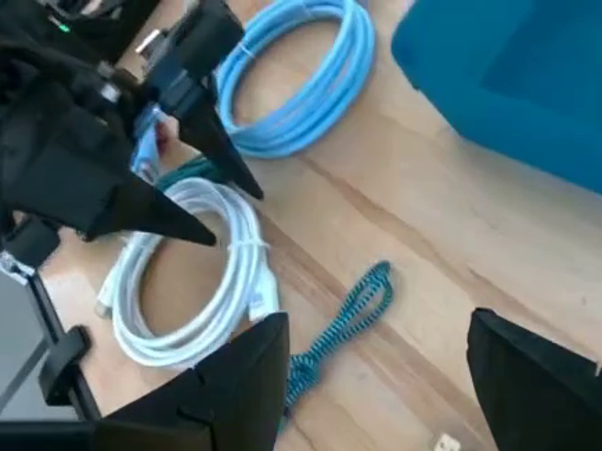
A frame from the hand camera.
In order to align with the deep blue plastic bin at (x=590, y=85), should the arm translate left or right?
right

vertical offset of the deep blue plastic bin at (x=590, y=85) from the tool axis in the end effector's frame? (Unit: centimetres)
5.5 centimeters up

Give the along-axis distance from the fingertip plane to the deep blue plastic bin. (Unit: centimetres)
roughly 13.4 centimeters

